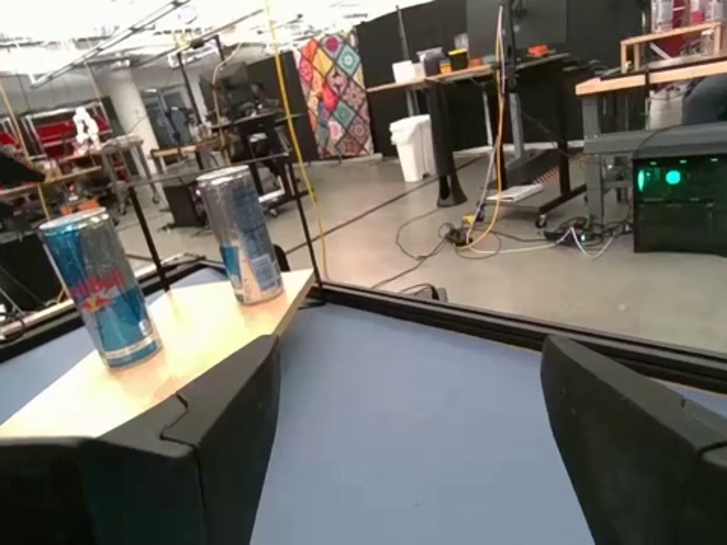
For this image, determine the depth of the point at 52,376. In cm, please. Roughly is fine. Don't use digits.
Answer: Fifty-nine centimetres
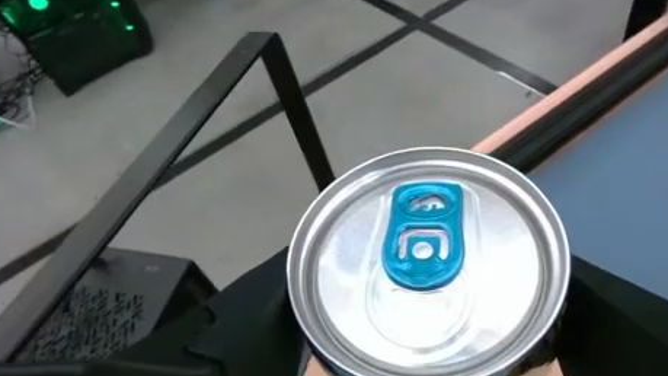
For this image, determine the depth of the point at 578,12. In cm, please. Roughly is fine. Don't use digits.
Answer: One hundred seventy-four centimetres
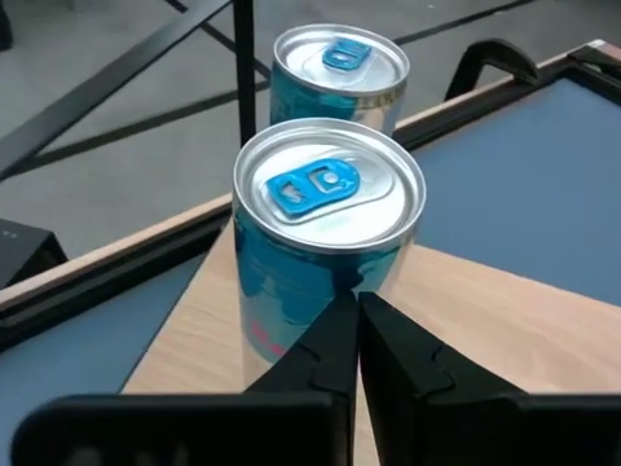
For this image, determine the depth of the point at 20,321. In cm, please. Roughly is fine. Don't use digits.
Answer: Twenty-five centimetres
